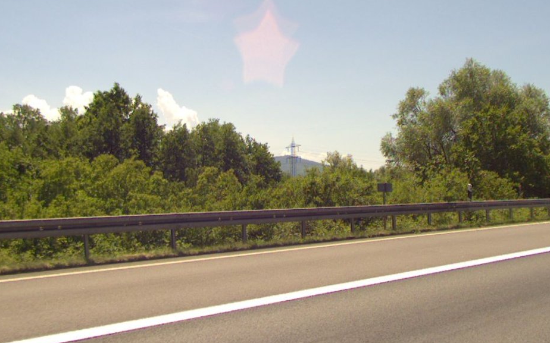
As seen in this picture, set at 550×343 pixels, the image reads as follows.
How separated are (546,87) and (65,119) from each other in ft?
159

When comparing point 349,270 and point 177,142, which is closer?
point 349,270

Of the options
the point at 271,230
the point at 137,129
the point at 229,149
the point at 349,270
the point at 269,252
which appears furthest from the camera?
the point at 229,149

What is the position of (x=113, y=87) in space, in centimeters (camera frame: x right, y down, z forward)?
(-2146, -1079, 7706)

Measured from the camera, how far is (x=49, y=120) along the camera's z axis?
68.6 m

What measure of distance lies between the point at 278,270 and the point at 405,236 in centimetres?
670

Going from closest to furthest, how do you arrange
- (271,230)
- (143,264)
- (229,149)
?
(143,264) → (271,230) → (229,149)

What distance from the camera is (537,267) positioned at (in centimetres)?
1014

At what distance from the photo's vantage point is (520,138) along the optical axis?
40.2 metres

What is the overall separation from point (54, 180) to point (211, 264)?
7.41 metres

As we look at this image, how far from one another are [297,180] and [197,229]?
30.0 ft

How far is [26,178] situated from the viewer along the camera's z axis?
18.2 m

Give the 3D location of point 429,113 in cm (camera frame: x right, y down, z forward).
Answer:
(1159, -425, 4567)

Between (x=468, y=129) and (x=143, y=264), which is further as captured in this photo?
(x=468, y=129)

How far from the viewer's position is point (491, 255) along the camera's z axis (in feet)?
39.3

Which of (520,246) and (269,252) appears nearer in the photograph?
(269,252)

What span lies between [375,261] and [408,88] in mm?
43636

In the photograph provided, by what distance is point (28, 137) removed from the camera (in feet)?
227

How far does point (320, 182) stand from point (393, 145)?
2866cm

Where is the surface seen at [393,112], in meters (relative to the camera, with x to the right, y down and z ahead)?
(10.30, -5.03, 52.84)

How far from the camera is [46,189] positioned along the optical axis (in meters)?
15.8

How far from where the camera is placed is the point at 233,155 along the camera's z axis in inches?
2939

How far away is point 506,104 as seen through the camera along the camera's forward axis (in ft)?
132
